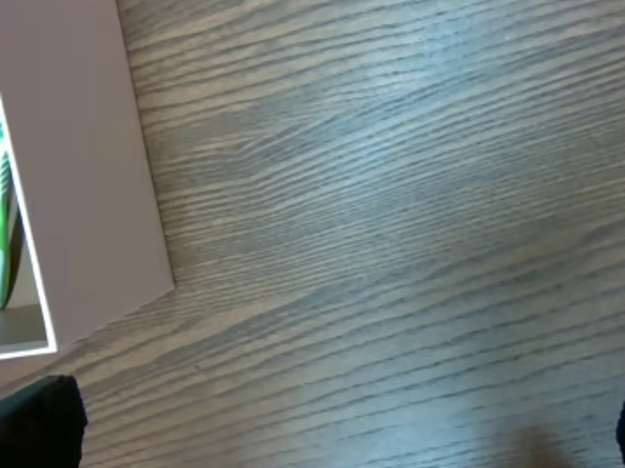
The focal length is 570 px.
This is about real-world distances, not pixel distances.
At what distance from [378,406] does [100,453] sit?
0.187 meters

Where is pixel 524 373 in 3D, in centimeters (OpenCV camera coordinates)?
(11.3, 7.4, 29.7)

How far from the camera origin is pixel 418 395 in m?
0.315

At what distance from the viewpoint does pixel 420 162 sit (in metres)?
0.293

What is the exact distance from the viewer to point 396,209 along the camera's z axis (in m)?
0.300

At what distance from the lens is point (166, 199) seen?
1.098 ft

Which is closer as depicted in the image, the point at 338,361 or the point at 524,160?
the point at 524,160

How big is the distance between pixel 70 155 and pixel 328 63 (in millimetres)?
136

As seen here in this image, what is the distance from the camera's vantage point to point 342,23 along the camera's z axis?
291 millimetres

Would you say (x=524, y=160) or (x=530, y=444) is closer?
(x=524, y=160)

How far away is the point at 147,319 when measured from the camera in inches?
13.82

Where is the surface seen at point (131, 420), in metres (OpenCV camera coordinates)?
(-0.113, 0.116, 0.366)

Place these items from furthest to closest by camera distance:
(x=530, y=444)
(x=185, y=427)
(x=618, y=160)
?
(x=185, y=427) → (x=530, y=444) → (x=618, y=160)

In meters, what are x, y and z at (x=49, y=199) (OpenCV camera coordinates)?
(-0.114, -0.015, 0.251)

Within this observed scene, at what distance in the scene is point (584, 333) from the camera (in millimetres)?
286

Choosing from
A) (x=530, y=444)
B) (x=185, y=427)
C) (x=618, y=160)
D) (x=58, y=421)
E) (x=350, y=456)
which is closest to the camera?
(x=58, y=421)

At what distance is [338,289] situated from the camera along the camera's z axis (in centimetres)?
31.6

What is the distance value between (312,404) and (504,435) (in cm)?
10.7

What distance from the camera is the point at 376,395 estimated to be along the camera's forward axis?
321mm

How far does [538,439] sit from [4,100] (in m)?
0.305

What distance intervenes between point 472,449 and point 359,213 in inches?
5.69

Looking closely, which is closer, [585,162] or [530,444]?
[585,162]
